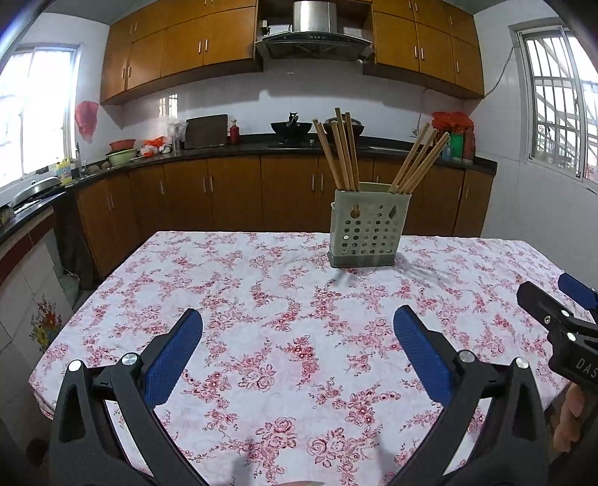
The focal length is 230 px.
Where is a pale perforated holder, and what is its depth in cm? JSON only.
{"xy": [368, 220], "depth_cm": 37.8}
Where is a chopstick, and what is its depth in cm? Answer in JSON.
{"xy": [393, 188], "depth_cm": 34.8}
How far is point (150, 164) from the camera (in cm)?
144.4
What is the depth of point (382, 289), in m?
0.359
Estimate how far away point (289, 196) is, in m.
1.561
